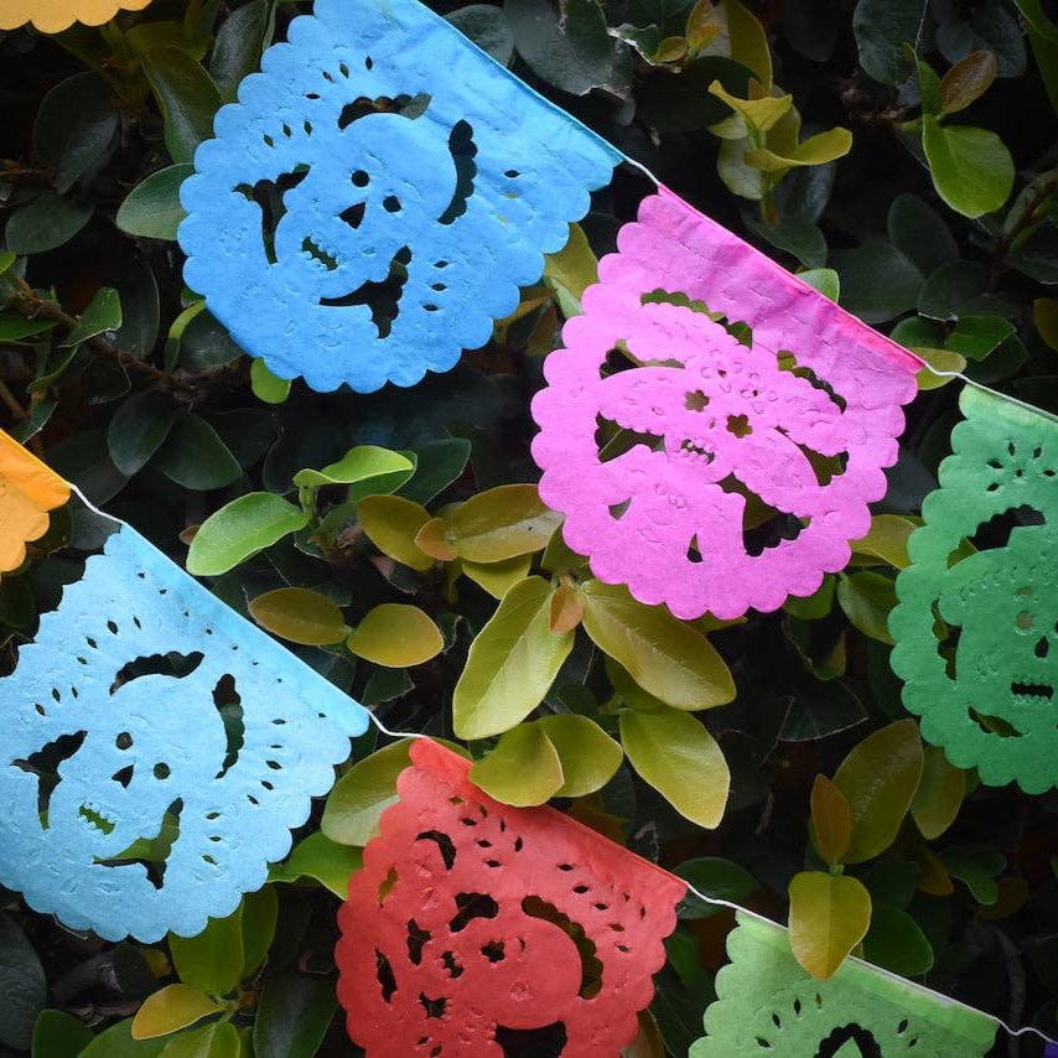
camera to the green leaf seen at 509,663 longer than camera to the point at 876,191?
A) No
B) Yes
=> A
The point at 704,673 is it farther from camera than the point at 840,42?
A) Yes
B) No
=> B
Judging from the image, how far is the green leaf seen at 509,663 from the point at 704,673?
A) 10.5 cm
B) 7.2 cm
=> B
